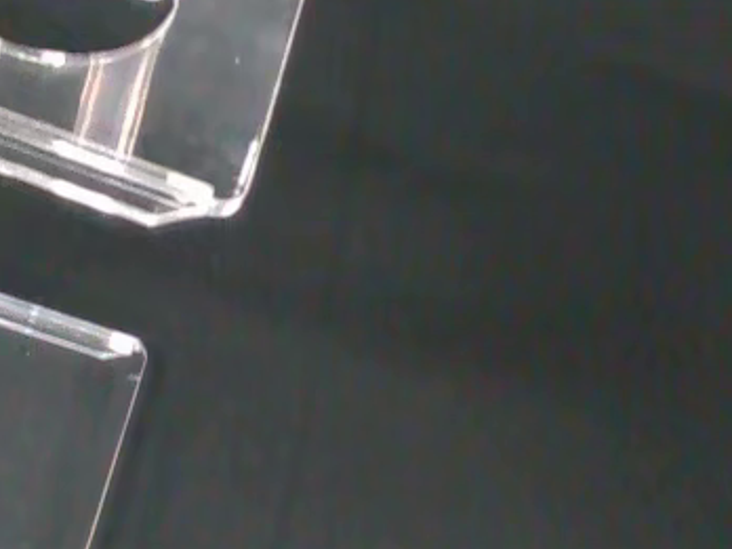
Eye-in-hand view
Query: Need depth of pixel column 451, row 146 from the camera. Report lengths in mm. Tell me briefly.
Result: It's 491 mm away.
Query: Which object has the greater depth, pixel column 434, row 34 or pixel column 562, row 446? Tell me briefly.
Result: Looks like pixel column 434, row 34.
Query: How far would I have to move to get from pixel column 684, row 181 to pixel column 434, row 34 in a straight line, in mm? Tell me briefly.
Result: approx 117 mm
